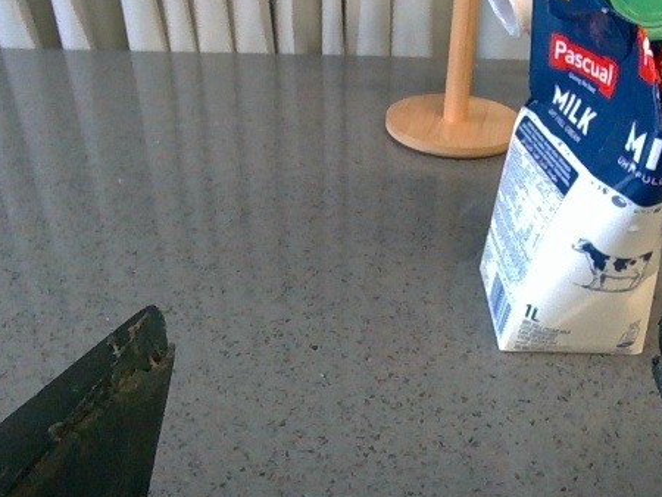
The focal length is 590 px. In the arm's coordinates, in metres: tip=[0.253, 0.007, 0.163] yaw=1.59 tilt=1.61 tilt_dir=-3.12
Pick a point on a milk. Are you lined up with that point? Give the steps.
Milk: pixel (593, 140)
Going straight down, the gripper lands: below the image
Gap right in the image ≈ 0.094 m
Gap up in the image ≈ 0.146 m
Image right, in the arm's axes = (cos(yaw), sin(yaw)) = (cos(1.59), sin(1.59)) = (-0.019, 1.000)
Image up, in the arm's axes = (-sin(yaw), cos(yaw)) = (-1.000, -0.019)
Move = gap right × image right + gap up × image up = 0.094 × (-0.019, 1.000) + 0.146 × (-1.000, -0.019) = (-0.148, 0.091) m
New position = tip + move = (0.253, 0.007) + (-0.148, 0.091) = (0.105, 0.098) m
Length of the move = √((-0.148)² + 0.091²) = 0.174 m
Lined up (within 0.02 m)? 0.174 ≥ 0.02, so no
